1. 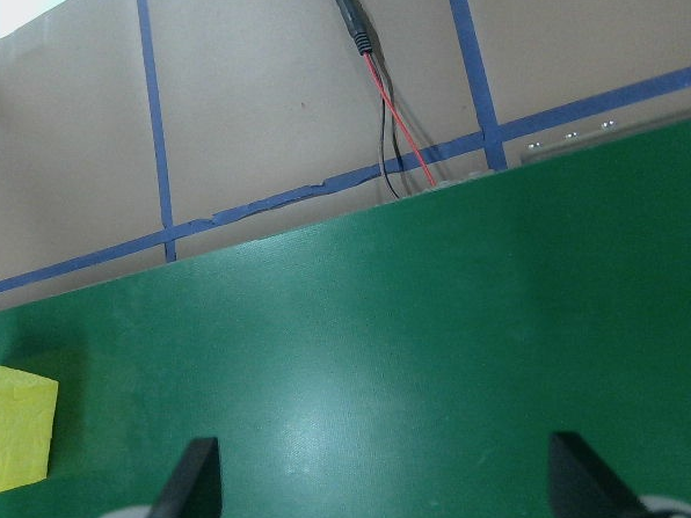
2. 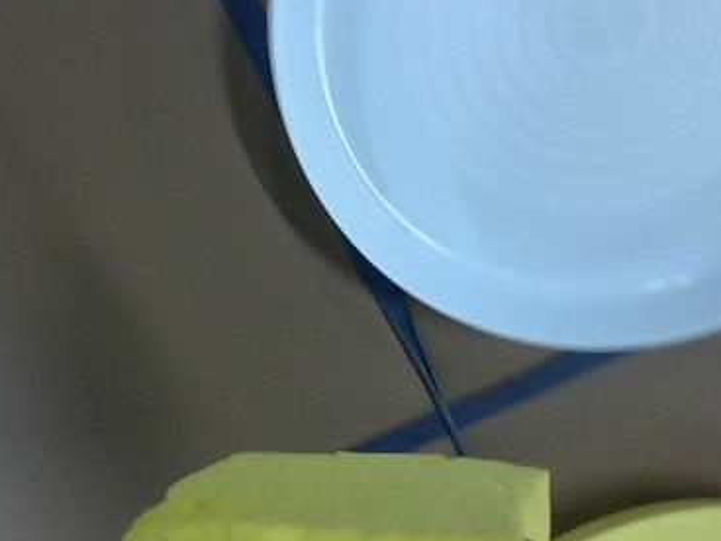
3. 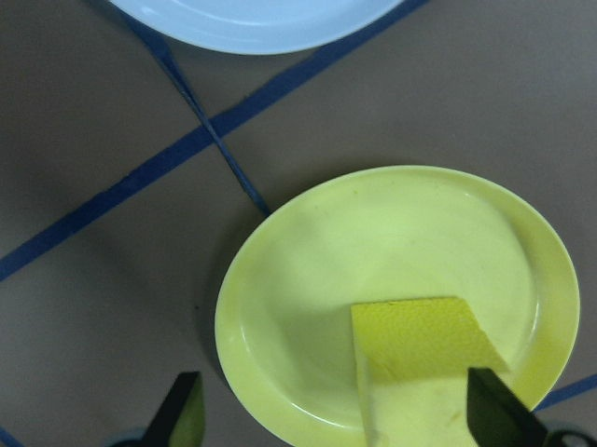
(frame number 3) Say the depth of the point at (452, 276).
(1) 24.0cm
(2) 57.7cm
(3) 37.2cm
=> (1)
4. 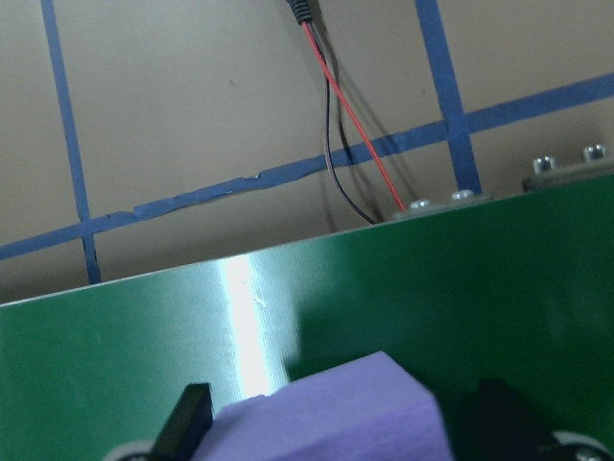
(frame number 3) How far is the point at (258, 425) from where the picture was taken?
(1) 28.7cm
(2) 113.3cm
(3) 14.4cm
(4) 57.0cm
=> (1)
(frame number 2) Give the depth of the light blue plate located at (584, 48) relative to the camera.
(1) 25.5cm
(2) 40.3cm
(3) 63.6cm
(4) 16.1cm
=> (1)
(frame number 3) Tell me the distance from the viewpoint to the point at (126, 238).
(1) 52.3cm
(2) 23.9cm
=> (2)
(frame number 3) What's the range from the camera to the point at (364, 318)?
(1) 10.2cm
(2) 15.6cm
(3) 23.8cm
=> (3)
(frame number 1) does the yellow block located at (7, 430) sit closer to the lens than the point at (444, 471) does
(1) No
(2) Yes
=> (1)
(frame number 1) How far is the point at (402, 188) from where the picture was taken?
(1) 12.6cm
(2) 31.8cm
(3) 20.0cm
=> (2)
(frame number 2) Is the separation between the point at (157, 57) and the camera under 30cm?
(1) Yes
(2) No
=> (1)
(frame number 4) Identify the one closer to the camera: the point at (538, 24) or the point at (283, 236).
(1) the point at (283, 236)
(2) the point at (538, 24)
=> (2)
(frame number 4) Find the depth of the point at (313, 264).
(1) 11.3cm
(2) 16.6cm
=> (2)
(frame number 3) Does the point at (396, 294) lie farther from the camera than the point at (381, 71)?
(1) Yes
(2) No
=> (1)
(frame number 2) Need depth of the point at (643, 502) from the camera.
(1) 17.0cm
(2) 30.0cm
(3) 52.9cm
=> (2)
